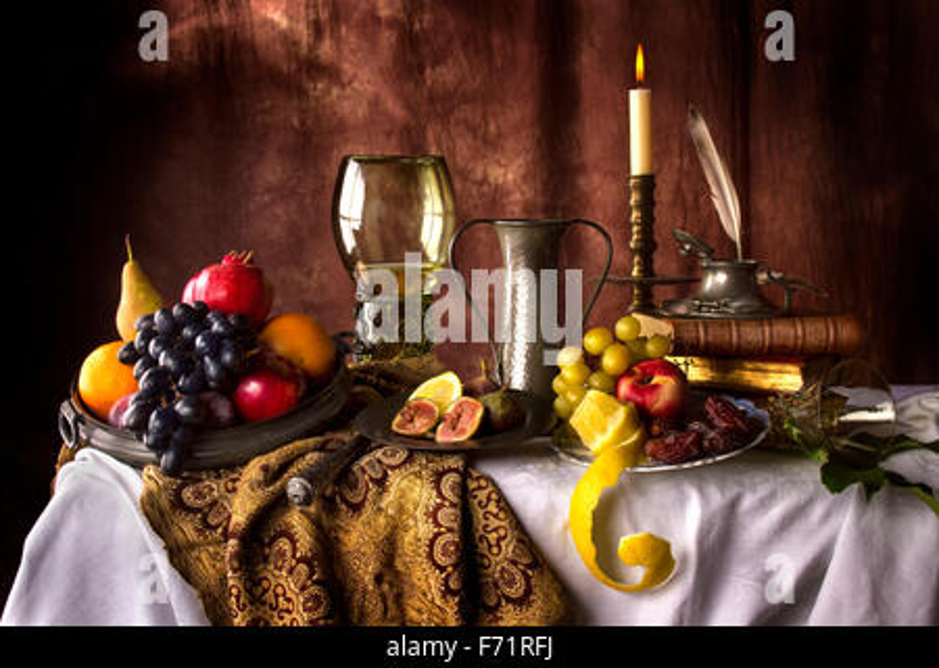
The pewter pitcher has a width of 19 cm.
Seen from the camera, of the gold brocade cloth and the wine glass at (393, 245) the further one is the wine glass.
The distance from the camera to the leather-bound book at (768, 337) is 144 cm.
Measured end to end, the wine glass at (393, 245) is approximately 27 cm.
Measured across, the wine glass at (393, 245) comes to 15 cm.
The metal tray at (211, 441) sits 130 cm from the camera.
In this image, the depth of the pewter pitcher is roughly 140 cm.
